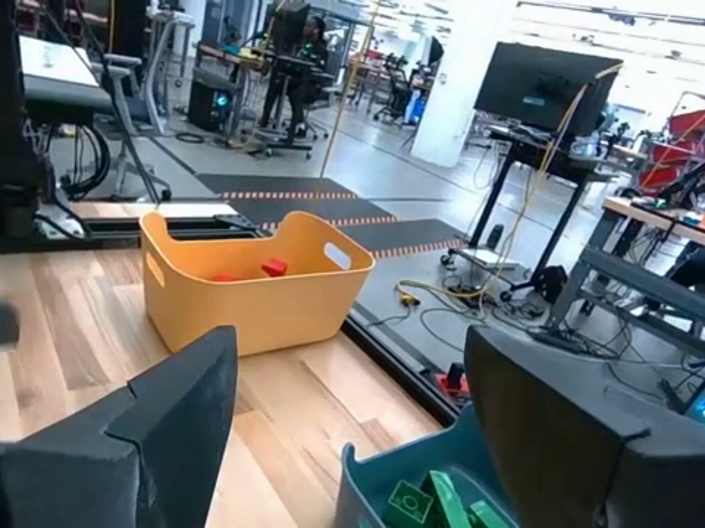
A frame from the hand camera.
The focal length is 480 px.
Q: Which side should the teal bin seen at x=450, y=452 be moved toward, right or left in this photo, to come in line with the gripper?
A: Left.
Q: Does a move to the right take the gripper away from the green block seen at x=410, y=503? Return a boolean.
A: False
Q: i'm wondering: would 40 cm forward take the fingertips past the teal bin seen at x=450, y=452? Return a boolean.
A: True
